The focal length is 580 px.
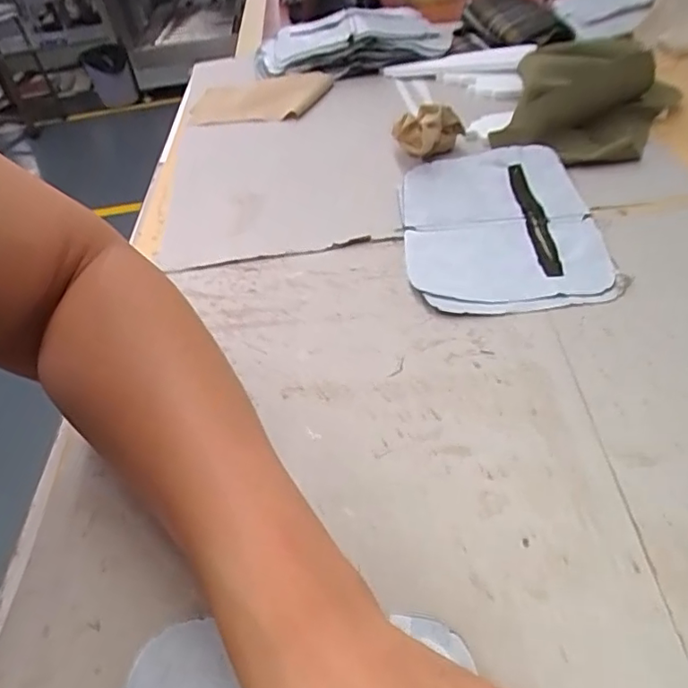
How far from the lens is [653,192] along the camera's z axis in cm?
45.1

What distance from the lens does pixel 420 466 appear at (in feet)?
0.933

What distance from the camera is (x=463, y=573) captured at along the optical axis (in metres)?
0.241

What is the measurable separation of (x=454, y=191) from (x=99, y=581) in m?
0.373

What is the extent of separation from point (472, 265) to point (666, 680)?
0.868ft

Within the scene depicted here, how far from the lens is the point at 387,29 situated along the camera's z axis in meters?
0.744

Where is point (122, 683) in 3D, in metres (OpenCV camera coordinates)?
(-0.085, 0.130, 0.222)

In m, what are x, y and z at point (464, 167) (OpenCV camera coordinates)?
(0.103, -0.152, 0.497)

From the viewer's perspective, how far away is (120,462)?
8.73 inches

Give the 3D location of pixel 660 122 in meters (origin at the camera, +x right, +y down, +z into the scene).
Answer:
(0.282, -0.197, 0.515)

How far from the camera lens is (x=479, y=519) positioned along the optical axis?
26.0 centimetres

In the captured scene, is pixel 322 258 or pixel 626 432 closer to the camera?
pixel 626 432

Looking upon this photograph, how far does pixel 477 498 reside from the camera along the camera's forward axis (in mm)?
268

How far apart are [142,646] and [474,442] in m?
0.173

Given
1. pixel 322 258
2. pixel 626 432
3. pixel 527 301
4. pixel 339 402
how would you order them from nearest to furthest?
pixel 626 432, pixel 339 402, pixel 527 301, pixel 322 258

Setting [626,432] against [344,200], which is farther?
[344,200]

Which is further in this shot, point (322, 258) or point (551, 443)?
point (322, 258)

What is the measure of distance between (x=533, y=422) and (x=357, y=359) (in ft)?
0.346

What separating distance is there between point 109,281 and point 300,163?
44.6 cm

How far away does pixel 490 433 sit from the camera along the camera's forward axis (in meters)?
0.295

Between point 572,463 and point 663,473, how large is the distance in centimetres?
3.9

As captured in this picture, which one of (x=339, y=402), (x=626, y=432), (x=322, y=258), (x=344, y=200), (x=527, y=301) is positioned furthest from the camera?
(x=344, y=200)

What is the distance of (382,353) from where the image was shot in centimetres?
34.6
